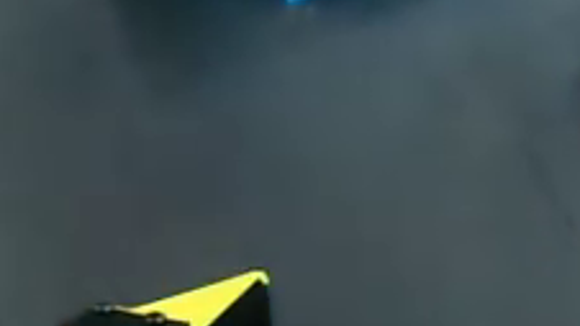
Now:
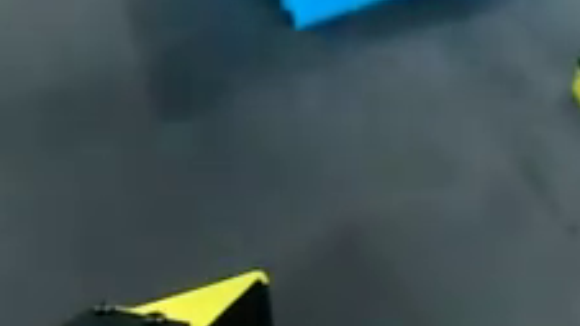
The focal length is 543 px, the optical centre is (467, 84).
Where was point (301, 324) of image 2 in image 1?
[301, 323]
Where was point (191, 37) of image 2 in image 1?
[182, 12]
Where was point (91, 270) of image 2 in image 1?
[96, 271]
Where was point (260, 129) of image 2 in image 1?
[256, 116]
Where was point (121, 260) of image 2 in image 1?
[125, 260]
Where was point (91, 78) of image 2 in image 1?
[82, 63]
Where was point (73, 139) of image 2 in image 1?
[68, 132]
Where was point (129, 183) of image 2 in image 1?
[127, 179]
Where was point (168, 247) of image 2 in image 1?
[169, 246]
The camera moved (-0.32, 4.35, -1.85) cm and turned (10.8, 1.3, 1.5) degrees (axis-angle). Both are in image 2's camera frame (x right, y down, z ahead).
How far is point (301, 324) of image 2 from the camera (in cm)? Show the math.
Same point in image 1: (301, 323)
Lens distortion: too large to triangulate
Depth by eye ≈ 21.1 cm
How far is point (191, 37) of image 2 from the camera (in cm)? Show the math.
Same point in image 1: (182, 12)
Lens distortion: too large to triangulate
Depth by eye ≈ 28.9 cm
